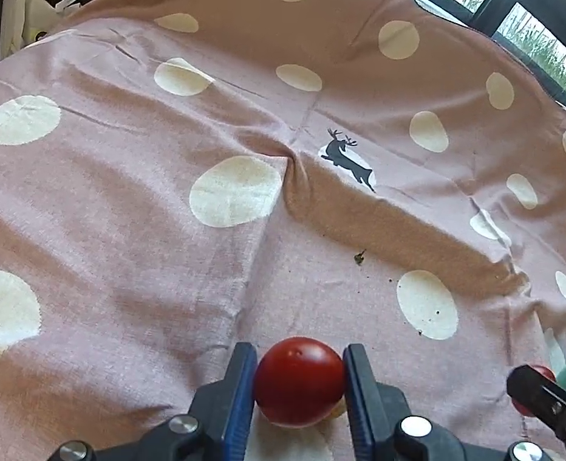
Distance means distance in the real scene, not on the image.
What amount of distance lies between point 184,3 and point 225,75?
0.198 meters

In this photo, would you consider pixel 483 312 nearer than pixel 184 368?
No

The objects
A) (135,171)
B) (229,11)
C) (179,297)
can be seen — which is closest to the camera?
(179,297)

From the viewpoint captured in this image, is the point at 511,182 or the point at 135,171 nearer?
the point at 135,171

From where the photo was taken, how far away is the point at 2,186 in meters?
0.196

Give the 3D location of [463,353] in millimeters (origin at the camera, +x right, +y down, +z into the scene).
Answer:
(146, 98, 266)

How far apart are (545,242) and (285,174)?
466 mm

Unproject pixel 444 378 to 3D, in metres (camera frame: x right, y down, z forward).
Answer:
(0.120, 0.108, 0.242)

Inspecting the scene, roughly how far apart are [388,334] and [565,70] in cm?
149.0

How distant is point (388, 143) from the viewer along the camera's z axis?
1.487ft

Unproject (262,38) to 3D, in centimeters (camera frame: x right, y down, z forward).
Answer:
(-3.4, -28.2, 49.7)

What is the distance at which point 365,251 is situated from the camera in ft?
0.994

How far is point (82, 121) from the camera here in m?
0.266

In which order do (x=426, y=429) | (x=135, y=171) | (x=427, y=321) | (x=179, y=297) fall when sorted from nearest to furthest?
(x=426, y=429)
(x=179, y=297)
(x=135, y=171)
(x=427, y=321)

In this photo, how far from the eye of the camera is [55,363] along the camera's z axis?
135 millimetres

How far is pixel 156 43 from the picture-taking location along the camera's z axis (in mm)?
394

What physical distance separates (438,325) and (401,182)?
182mm

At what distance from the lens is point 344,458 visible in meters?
0.176

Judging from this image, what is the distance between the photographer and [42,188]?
21.2cm

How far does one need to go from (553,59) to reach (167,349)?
1572 mm

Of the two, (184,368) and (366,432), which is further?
(184,368)

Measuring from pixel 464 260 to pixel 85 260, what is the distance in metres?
0.311

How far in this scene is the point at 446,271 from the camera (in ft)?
1.047
